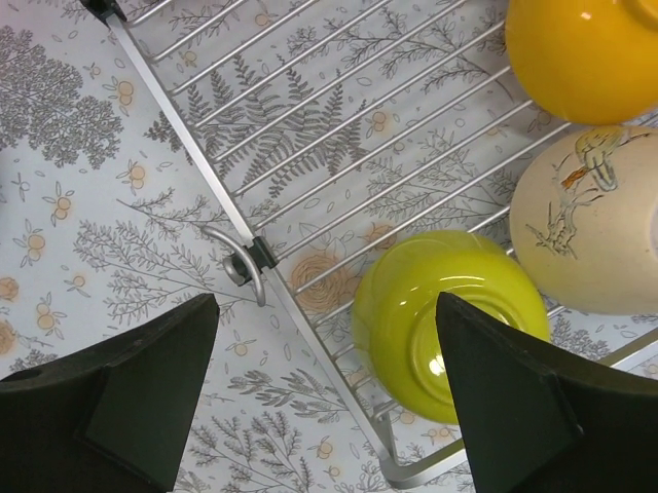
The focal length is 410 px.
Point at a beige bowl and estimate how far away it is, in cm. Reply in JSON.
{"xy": [583, 216], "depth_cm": 19.4}
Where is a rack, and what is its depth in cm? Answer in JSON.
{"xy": [257, 262], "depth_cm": 22.2}
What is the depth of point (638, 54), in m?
0.186
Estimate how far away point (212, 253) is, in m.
0.294
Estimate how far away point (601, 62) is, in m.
0.192
